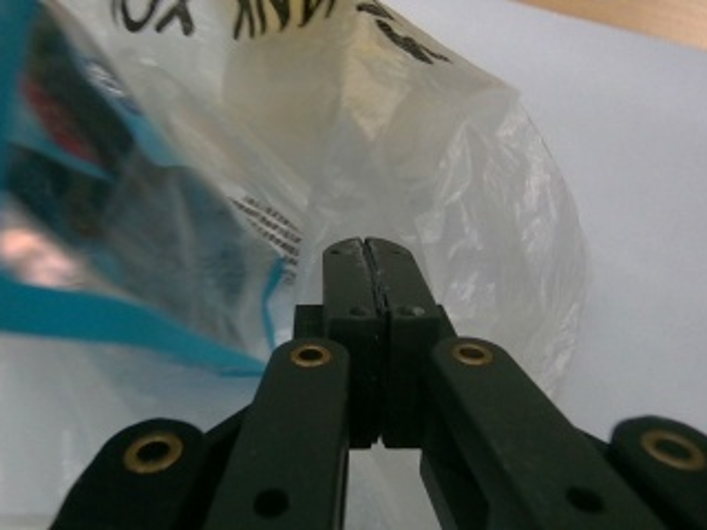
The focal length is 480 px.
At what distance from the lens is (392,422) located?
0.271 ft

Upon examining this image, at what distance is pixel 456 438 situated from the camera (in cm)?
6.5

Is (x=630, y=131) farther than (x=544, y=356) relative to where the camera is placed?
Yes

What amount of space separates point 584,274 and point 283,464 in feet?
0.579

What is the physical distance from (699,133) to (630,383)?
0.385 ft

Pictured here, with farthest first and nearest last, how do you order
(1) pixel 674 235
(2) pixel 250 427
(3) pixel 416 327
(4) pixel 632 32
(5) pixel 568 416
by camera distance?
(4) pixel 632 32, (1) pixel 674 235, (5) pixel 568 416, (3) pixel 416 327, (2) pixel 250 427

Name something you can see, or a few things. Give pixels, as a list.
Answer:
- bag (465,166)

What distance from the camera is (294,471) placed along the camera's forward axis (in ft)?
0.170

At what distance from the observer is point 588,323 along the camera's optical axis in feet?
0.623

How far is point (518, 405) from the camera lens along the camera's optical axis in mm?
63

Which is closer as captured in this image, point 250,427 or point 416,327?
point 250,427

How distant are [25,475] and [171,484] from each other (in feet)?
0.664

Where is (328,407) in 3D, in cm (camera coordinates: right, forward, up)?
(-0.3, 6.2, -1.8)

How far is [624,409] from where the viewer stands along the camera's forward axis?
17.5 cm

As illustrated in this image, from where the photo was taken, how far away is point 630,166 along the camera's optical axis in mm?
213

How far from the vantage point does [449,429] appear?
0.229 ft

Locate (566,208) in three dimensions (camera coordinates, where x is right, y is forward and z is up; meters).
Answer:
(0.087, 0.200, 0.023)

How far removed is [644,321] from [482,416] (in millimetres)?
158
